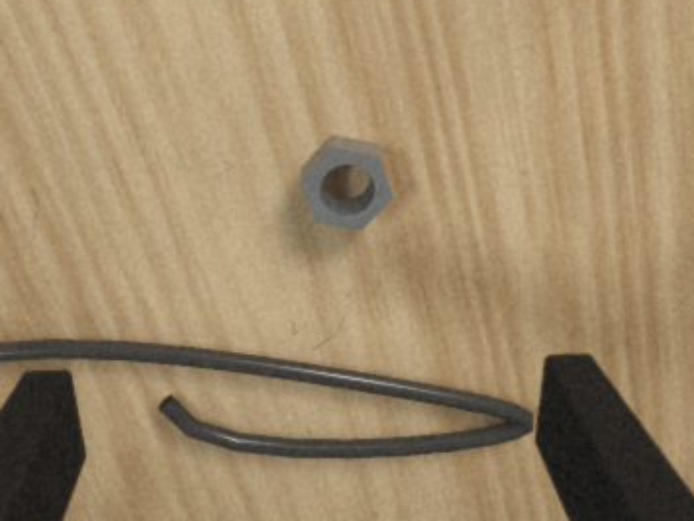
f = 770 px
Q1. Who's farther from the camera here, pixel (291, 396) or the nut located at (351, 206)?
A. pixel (291, 396)
B. the nut located at (351, 206)
A1. A

Q2. Camera distance of pixel (553, 16)?
A. 176mm
B. 353mm
C. 249mm
A2. A

Q3. How distant is pixel (291, 396) from the nut located at (351, 206)?
A. 110mm
B. 63mm
C. 195mm
A3. B

Q4. Looking at this photo, what's the depth of pixel (616, 8)?
A. 101mm
B. 176mm
C. 58mm
A4. B

Q5. Does pixel (471, 102) lie farther from the camera than pixel (412, 480)?
A. Yes
B. No
A5. B

